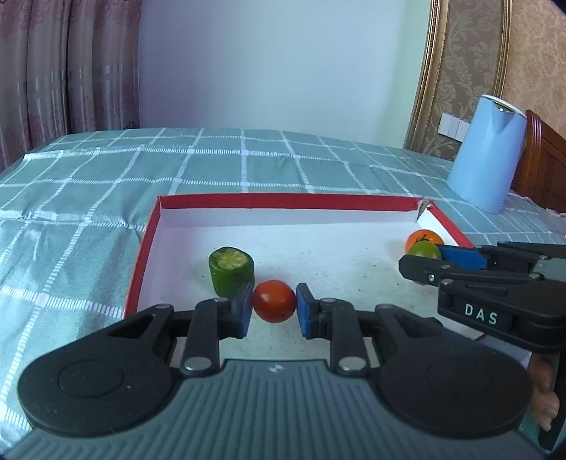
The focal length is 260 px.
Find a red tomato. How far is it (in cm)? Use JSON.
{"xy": [274, 301], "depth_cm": 13.2}
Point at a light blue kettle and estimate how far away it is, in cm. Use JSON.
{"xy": [486, 154], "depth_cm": 38.8}
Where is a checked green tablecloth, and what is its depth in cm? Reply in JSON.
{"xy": [71, 219], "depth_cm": 23.1}
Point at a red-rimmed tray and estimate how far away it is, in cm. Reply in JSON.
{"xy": [283, 201], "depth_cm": 26.4}
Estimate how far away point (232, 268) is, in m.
0.173
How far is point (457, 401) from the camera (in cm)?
3.8
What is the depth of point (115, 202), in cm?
26.9
